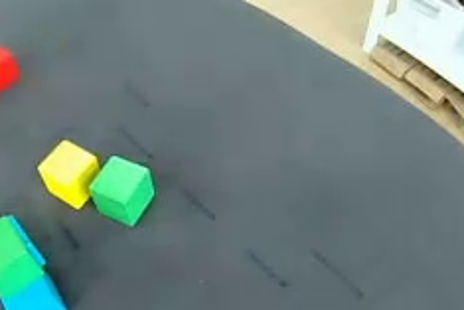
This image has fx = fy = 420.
From where the picture was taken, the green cube at x=121, y=188 is about 26.3 centimetres away.
From the image, the width of the green cube at x=121, y=188 is estimated at 3.6 centimetres.
